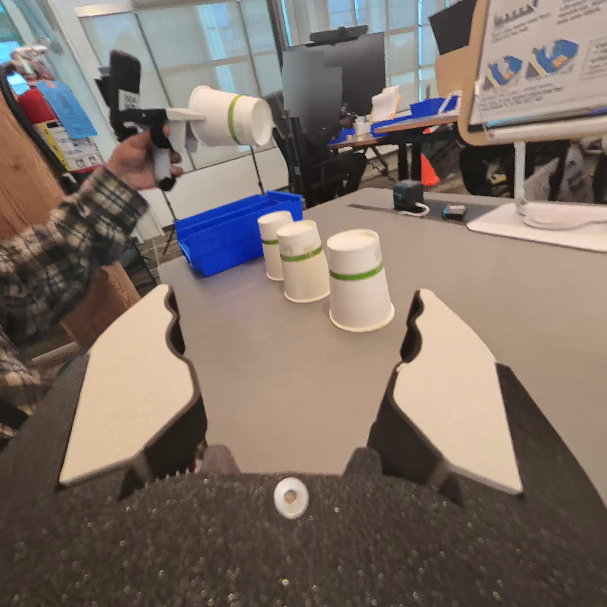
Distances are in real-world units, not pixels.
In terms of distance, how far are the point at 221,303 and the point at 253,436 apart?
291 millimetres

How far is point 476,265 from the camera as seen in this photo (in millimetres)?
450

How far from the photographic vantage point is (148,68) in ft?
12.749

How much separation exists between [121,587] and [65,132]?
0.895 m

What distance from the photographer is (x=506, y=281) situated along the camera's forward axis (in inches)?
15.79

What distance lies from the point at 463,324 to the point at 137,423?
0.337ft

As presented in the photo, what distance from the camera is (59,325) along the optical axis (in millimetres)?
2433

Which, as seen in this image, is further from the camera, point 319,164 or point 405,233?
point 319,164

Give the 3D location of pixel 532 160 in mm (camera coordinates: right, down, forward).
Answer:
(1654, -1040, 2108)

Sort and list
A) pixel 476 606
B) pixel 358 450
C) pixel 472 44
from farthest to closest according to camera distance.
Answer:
pixel 472 44 → pixel 358 450 → pixel 476 606

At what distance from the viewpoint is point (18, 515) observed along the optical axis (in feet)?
0.157

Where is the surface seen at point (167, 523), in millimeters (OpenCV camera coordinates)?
(-22, 35, 45)

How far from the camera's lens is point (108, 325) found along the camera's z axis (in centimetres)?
78.4

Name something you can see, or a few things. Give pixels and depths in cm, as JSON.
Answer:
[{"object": "blue bin", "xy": [226, 235], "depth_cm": 60.7}, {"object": "grey table", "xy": [284, 366], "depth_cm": 34.7}, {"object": "cup", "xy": [230, 120], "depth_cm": 43.1}]

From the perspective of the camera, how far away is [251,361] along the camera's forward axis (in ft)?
1.206

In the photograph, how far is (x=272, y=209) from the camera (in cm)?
63.3

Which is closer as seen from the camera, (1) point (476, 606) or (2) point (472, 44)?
(1) point (476, 606)
